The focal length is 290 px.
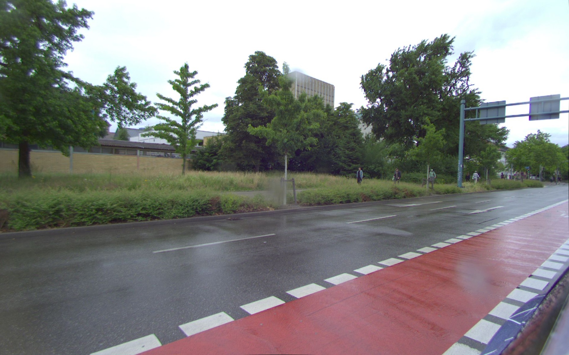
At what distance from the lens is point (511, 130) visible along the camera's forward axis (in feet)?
153

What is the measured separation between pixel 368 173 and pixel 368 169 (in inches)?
17.8

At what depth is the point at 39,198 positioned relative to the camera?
7.48 m

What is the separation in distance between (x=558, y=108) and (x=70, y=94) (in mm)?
32168

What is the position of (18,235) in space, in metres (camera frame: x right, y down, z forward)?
(-5.92, 1.33, 6.64)

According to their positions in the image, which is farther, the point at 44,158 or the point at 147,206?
the point at 44,158

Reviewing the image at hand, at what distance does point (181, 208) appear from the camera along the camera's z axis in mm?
9240

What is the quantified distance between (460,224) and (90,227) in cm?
1050

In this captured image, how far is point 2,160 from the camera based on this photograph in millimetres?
21408

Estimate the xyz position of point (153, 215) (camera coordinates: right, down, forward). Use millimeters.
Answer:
(-3784, 1180, 8756)

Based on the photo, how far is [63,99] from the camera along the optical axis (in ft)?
53.3

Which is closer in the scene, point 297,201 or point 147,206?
point 147,206

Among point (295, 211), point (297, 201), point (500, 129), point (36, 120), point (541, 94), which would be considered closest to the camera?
point (295, 211)

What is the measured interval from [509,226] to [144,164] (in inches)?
1109

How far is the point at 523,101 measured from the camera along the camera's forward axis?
22978mm

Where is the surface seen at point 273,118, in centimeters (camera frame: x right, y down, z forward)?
(-29, -234, 1290)

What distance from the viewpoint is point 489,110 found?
24.7 m

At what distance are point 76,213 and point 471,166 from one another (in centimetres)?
5095

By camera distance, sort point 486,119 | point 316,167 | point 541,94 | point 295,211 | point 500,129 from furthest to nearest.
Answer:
point 500,129, point 316,167, point 486,119, point 541,94, point 295,211

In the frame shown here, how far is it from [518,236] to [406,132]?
34.0 meters

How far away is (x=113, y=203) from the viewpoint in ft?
26.9

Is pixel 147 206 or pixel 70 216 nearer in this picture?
pixel 70 216

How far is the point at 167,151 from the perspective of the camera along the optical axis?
1184 inches
